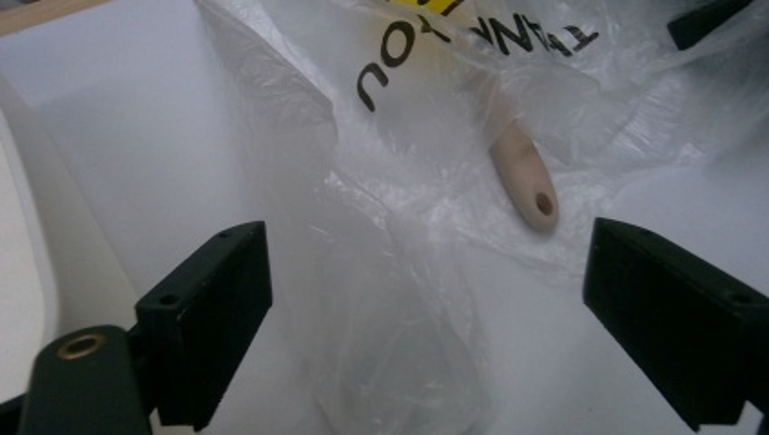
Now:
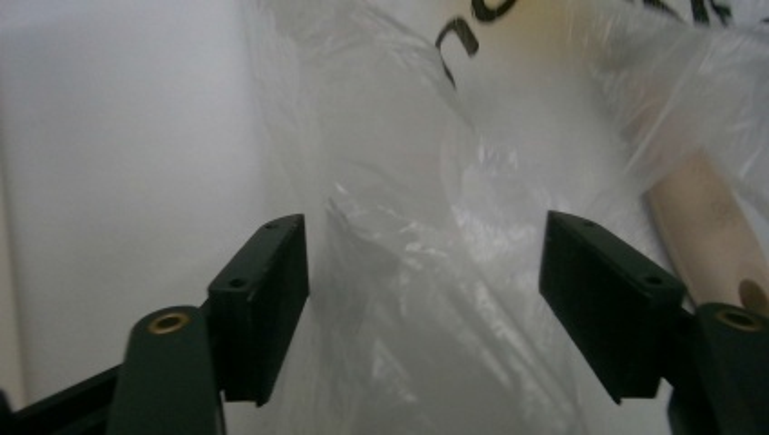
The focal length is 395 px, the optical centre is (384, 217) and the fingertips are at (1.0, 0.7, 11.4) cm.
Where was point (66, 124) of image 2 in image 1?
[112, 164]
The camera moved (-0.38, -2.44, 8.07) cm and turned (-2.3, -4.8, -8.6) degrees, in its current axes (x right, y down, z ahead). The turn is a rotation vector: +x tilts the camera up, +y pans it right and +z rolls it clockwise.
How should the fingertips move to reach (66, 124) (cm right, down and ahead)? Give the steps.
Match in image 1: (112, 164)
Lens distortion: small
Without the rotation = (112, 164) rotated by (2.3, 4.8, 8.6) degrees = (168, 115)
Shift in x = 168 - 66 = 102 px
Pixels from centre = 168 - 384 = -216 px
Depth = (focal length × move right - pixels from centre × move ahead) / shift = (395 × (-0.38) - (-216) × 8.07) / 102 = (-150.1 - (-1743.12)) / 102 = 1593.02 / 102 = 15.6 cm
Right of the camera = (x - centre x) × depth / focal length = (66 - 384) × 15.6 / 395 = -12.6 cm
Down from the camera = (y - centre y) × depth / focal length = (124 - 217) × 15.6 / 395 = -3.7 cm
Offset = (right, down, depth) - fingertips = (-12.6, -3.7, 15.6) - (1.0, 0.7, 11.4) = (-13.6, -4.4, 4.2) cm
Between the fingers? no
